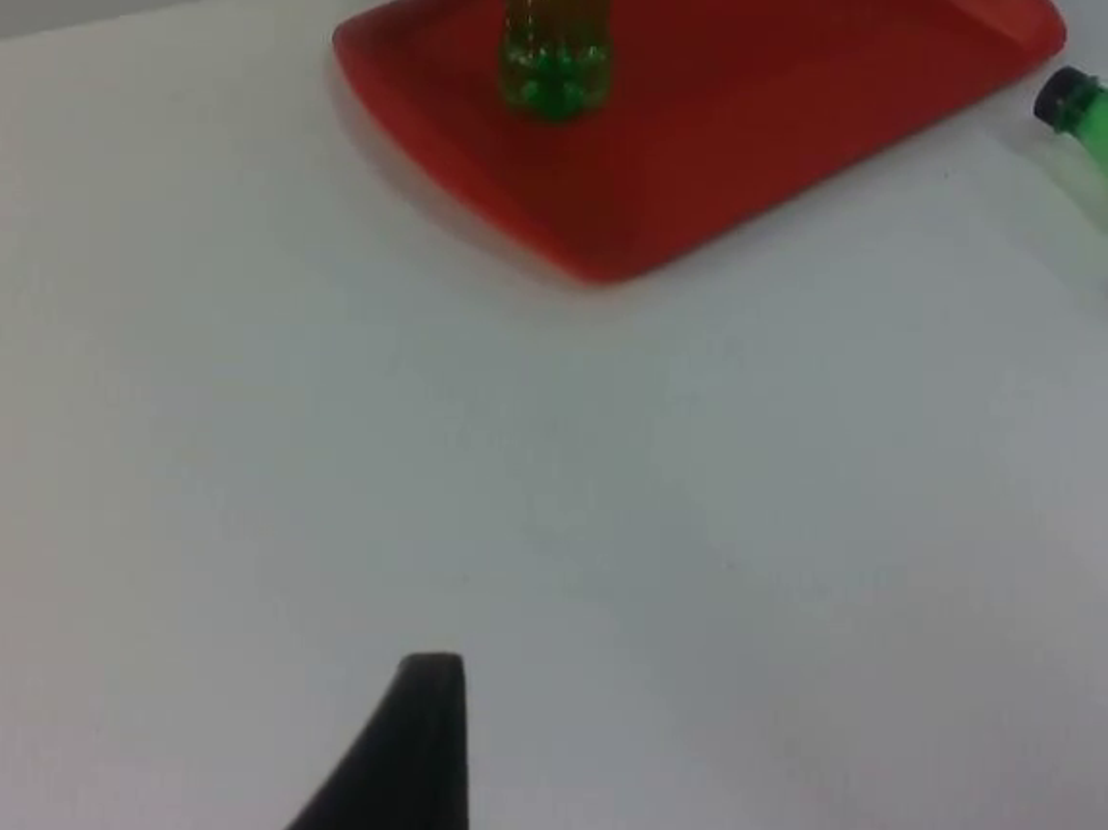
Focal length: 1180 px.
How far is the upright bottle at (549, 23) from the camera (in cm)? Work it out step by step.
Physical size ≈ 5.3 cm
Endpoints: (504, 23), (609, 23)
Size in the image = 609 − 504 = 105 px
Distance from the camera = focal length × physical size / size in the image = 1180 × 5.3 / 105 = 59.6 cm
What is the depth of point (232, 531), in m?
0.475
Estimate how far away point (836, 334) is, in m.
0.543
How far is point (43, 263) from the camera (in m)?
0.576
